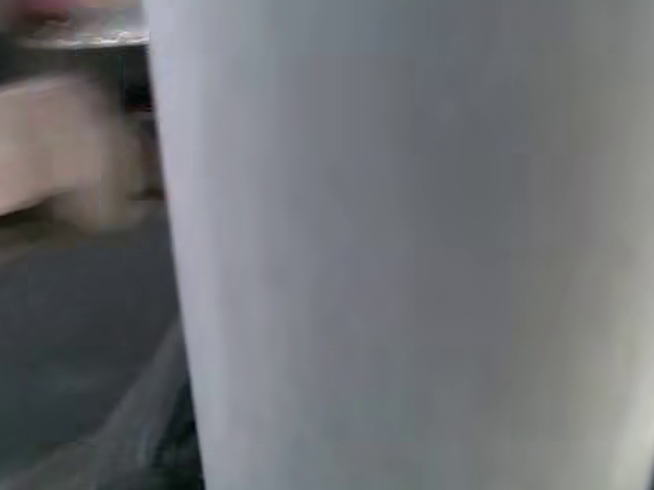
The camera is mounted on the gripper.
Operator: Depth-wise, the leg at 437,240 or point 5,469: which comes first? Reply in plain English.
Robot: Pretty sure it's the leg at 437,240.
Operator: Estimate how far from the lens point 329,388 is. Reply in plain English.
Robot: Estimated at 56 millimetres.
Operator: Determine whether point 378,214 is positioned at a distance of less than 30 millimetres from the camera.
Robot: no
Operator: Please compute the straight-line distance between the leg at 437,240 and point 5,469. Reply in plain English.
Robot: roughly 302 millimetres
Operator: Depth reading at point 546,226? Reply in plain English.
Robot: I'd estimate 49 millimetres.
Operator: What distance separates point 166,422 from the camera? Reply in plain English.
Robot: It's about 62 millimetres away.
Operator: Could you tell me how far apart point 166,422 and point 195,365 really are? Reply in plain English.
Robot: Somewhere around 7 millimetres.
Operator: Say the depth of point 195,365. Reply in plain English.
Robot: Roughly 61 millimetres from the viewpoint.
